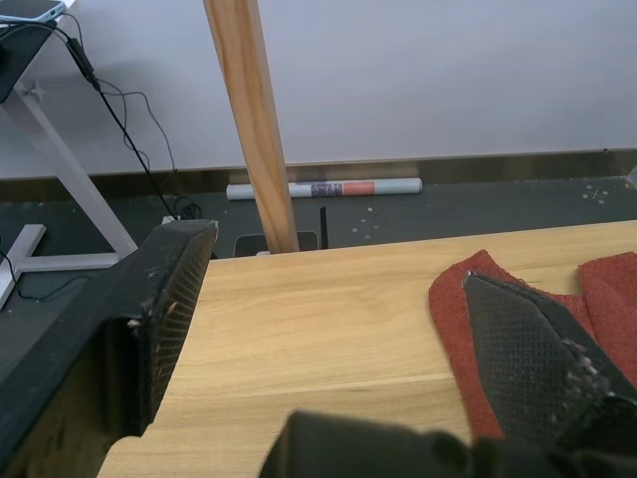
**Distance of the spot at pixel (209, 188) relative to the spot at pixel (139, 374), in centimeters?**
118.6 cm

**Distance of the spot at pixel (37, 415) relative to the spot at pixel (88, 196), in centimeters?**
89.4 cm

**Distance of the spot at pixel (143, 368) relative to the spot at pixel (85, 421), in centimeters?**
1.7 cm

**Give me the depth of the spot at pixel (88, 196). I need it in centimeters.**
82.5 cm

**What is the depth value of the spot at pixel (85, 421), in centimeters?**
7.0 cm

